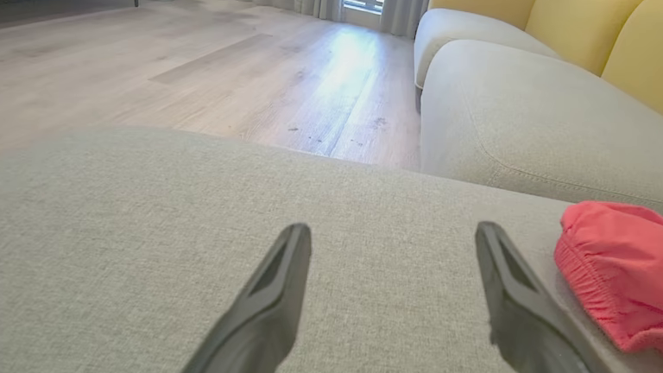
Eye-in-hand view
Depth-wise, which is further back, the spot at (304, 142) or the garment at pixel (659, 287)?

the spot at (304, 142)

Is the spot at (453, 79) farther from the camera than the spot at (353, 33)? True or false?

false

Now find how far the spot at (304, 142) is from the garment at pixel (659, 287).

around 1.2 meters

